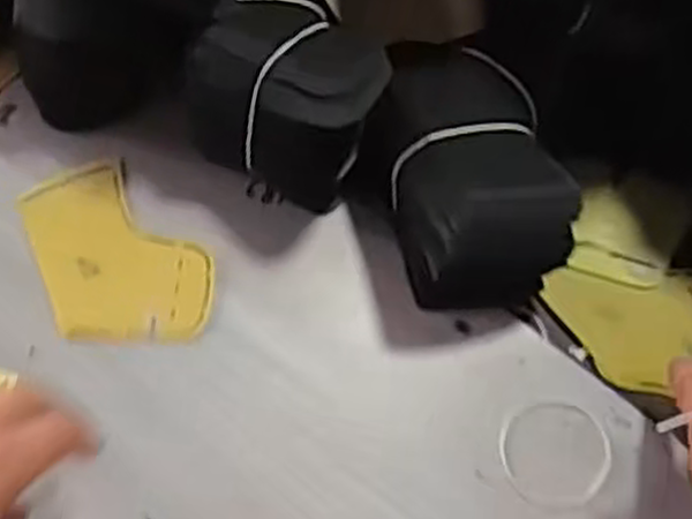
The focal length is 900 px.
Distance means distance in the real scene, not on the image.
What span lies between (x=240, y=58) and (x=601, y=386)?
0.269 meters

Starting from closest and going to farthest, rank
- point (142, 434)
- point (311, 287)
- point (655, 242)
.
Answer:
point (142, 434)
point (311, 287)
point (655, 242)

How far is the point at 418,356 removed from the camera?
0.525m

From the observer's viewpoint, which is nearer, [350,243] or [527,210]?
[527,210]

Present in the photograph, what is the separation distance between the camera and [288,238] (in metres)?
0.546

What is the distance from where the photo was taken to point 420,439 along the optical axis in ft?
1.662

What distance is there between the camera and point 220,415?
49.3cm

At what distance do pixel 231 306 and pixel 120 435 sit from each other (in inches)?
3.88

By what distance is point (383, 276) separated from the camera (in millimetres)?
545

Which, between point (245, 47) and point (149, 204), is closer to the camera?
point (245, 47)

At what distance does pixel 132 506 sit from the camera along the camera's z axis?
46.4 centimetres

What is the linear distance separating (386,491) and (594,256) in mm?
194

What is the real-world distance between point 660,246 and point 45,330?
373mm

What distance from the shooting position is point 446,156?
478 millimetres

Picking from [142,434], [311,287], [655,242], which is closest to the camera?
[142,434]

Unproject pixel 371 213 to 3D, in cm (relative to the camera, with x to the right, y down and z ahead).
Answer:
(1.5, -2.7, 56.0)

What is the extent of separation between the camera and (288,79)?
1.582 feet

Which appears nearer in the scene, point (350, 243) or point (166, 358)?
point (166, 358)

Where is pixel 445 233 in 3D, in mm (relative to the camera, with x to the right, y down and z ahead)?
(50, -13, 476)

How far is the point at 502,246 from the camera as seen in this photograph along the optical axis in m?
0.504

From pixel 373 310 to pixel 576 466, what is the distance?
13.8 centimetres

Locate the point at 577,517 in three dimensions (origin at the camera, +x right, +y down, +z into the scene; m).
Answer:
(0.121, 0.137, 0.497)

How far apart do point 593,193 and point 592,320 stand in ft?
0.291
